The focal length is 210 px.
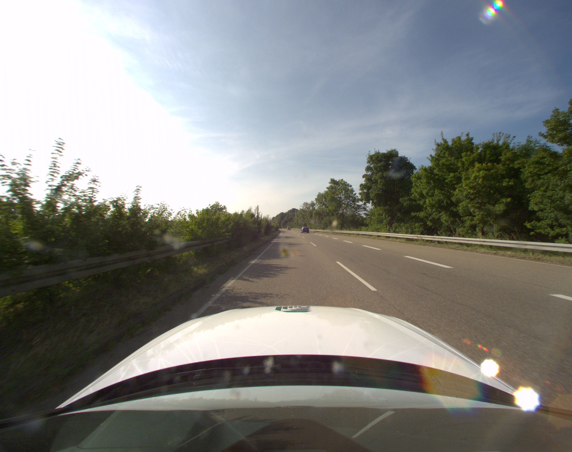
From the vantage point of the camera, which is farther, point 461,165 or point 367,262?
point 461,165

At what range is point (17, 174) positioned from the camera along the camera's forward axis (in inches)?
120

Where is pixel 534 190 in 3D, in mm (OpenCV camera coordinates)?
(14260, -1985, 12485)

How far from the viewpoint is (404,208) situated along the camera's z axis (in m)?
23.2

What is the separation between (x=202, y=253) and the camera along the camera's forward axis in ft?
27.2

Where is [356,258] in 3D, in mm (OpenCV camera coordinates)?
(3108, 1575, 9976)

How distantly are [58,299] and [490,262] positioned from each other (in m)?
12.8

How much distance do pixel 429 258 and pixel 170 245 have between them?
10555 mm

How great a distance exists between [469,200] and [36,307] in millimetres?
20474

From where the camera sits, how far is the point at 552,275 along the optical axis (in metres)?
6.29

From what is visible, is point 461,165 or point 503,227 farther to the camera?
point 461,165

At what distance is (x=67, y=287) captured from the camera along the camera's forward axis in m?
3.29

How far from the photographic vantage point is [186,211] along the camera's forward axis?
257 inches

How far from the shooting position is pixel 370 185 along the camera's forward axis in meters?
26.2

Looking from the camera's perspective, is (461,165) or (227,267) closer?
(227,267)

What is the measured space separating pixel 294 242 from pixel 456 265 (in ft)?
49.0

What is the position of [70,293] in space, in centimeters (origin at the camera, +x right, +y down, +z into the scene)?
(-357, 110, 347)

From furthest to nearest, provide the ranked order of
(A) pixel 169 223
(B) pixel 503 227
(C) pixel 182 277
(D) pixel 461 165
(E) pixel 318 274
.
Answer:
(D) pixel 461 165
(B) pixel 503 227
(E) pixel 318 274
(C) pixel 182 277
(A) pixel 169 223

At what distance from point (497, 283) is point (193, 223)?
9.67 metres

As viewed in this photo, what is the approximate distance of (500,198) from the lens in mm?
13206

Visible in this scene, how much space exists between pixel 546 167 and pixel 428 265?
8315 millimetres

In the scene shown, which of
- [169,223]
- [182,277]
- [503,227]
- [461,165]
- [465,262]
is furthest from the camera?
[461,165]

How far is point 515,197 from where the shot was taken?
1323 centimetres
